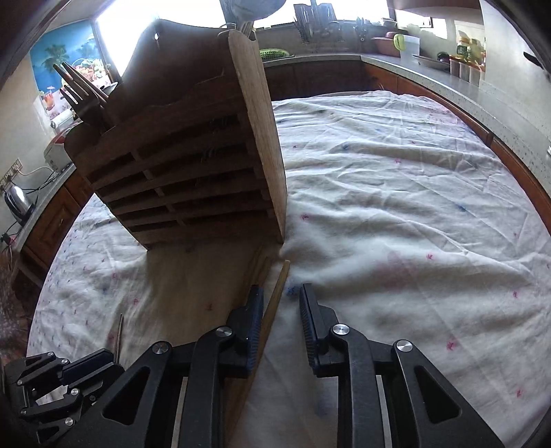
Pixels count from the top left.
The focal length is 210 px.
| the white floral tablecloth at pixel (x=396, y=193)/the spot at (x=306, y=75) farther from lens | spot at (x=306, y=75) |
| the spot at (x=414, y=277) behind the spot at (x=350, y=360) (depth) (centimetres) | 5.3 |
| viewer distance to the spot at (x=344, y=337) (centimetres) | 7.3 |
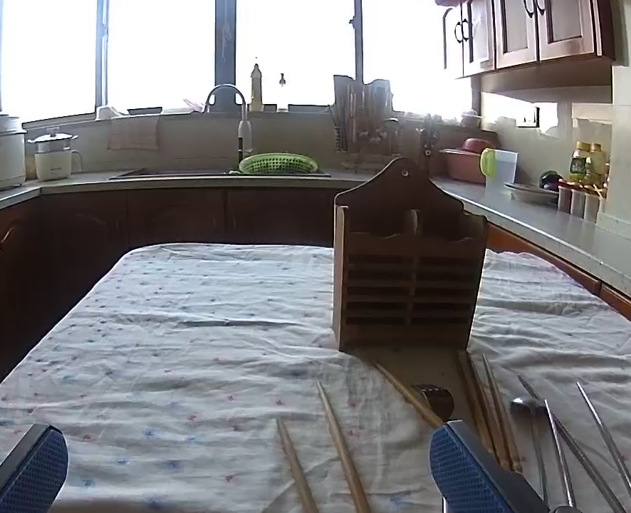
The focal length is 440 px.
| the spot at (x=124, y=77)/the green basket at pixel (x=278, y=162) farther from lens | spot at (x=124, y=77) |
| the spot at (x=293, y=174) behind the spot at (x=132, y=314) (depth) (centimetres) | 107.3 |
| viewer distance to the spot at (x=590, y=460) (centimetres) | 25.9 |
